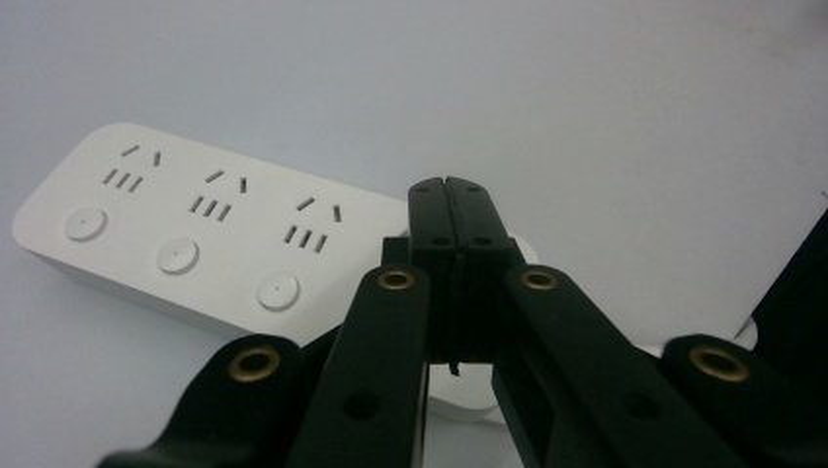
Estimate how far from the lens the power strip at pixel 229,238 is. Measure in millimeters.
It's roughly 164 millimeters from the lens.
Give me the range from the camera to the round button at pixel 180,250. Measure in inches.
Approximately 6.3 inches.
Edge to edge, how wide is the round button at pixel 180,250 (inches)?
Approximately 0.6 inches.
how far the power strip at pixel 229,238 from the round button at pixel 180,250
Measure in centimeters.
Straight line: 1.8 centimeters.
